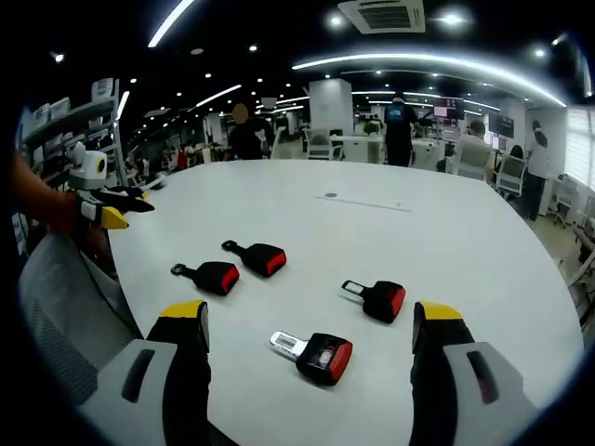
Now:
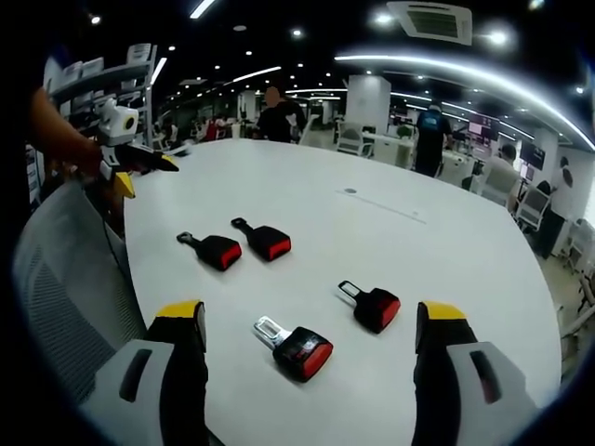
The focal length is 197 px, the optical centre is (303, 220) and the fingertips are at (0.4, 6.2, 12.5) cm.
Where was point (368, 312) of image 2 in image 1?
[377, 305]
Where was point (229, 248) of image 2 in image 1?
[226, 271]
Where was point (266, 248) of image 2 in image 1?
[263, 265]
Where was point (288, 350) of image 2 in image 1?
[311, 358]
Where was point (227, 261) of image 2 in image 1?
[227, 284]
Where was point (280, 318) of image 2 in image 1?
[293, 329]
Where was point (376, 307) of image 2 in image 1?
[384, 297]
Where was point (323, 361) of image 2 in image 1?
[346, 361]
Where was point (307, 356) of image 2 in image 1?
[330, 359]
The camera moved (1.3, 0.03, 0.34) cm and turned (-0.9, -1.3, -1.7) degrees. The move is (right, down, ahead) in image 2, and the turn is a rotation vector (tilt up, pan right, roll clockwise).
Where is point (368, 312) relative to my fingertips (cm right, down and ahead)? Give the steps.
Match in image 1: (377, 305)
Lens distortion: too large to triangulate
Estimated depth ≈ 21.1 cm
Right of the camera ≈ 8.0 cm
Down from the camera ≈ 11.2 cm
From the fingertips = (right, down, depth) − fingertips = (8.0, 11.2, 21.1) − (0.4, 6.2, 12.5) = (7.6, 5.0, 8.6) cm
Between the fingers? no
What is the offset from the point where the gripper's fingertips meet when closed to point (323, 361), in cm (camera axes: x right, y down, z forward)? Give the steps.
Match in image 1: (346, 361)
Lens distortion: too large to triangulate
Estimated depth ≈ 16.2 cm
Right of the camera ≈ 2.0 cm
Down from the camera ≈ 14.5 cm
From the fingertips = (right, down, depth) − fingertips = (2.0, 14.5, 16.2) − (0.4, 6.2, 12.5) = (1.6, 8.3, 3.7) cm
Between the fingers? no
